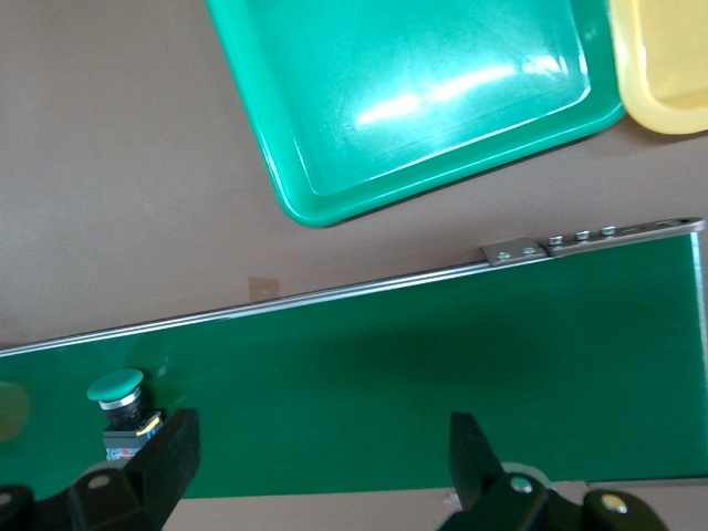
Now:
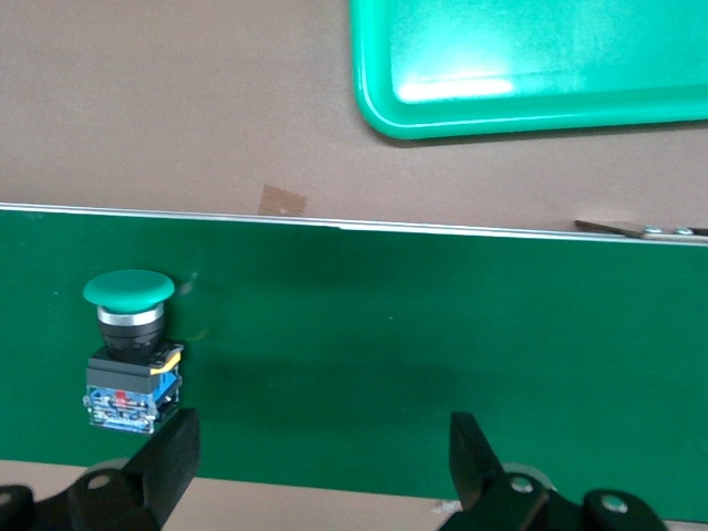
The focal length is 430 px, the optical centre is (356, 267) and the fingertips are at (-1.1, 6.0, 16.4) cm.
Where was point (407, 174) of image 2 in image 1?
[343, 244]
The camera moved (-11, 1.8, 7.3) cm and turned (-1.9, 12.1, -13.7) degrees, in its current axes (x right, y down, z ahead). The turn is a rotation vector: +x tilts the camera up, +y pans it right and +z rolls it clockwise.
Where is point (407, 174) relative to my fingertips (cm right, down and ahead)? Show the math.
Same point in image 1: (343, 244)
Lens distortion: small
Without the rotation = (343, 244) rotated by (1.9, -12.1, 13.7) degrees = (259, 215)
Disparity in x = 259 - 407 = -148 px
Pixels from centre = 259 - 356 = -97 px
Depth = (focal length · move right - pixels from centre · move ahead) / disparity = (430 · (-11) - (-97) · 7.3) / (-148) = (-4730 - (-708.1)) / (-148) = -4021.9 / (-148) = 27.2 cm
Right of the camera = (x - centre x) · depth / focal length = (407 - 356) · 27.2 / 430 = 3.2 cm
Down from the camera = (y - centre y) · depth / focal length = (174 - 267) · 27.2 / 430 = -5.9 cm
From the fingertips = (right, down, depth) - fingertips = (3.2, -5.9, 27.2) - (-1.1, 6.0, 16.4) = (4.3, -11.9, 10.8) cm
If I closed now, would that point be between the fingertips? no
